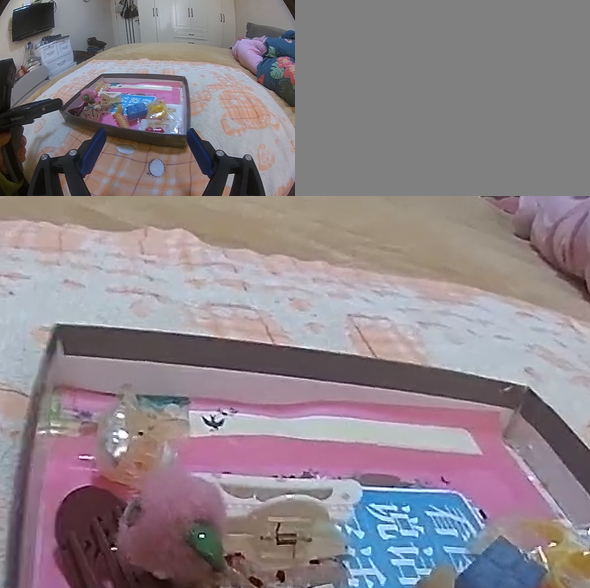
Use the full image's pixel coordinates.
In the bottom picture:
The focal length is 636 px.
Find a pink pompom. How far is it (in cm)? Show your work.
Location: (174, 531)
Edge pixels: (155, 577), (207, 477)
Apparent size = √((207 − 155)² + (577 − 477)²) = 113 px
Real size ≈ 3.6 cm
Depth = focal length × real size ÷ apparent size = 636 × 3.6 ÷ 113 = 20.3 cm
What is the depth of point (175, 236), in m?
0.558
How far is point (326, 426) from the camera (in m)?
0.354
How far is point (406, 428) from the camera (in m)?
0.373
